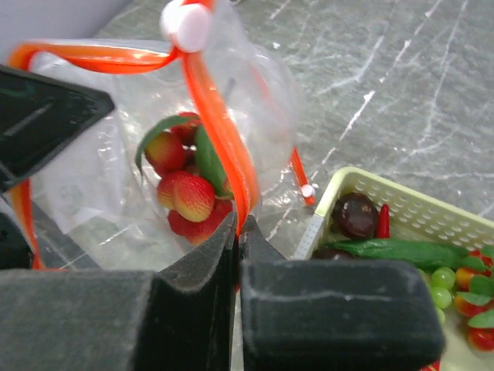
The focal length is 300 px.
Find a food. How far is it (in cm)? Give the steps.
Location: (356, 216)
Opposite edges: (355, 192), (355, 238)
Size in the image = 238 - 192 = 46 px
Physical size ≈ 5.0 cm
Distance = focal length · physical size / size in the image = 300 · 5.0 / 46 = 32.6 cm
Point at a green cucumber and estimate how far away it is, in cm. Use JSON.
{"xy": [426, 255], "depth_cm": 31.7}
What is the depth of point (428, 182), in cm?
38.5
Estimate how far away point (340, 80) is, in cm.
46.2
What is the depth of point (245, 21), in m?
0.538
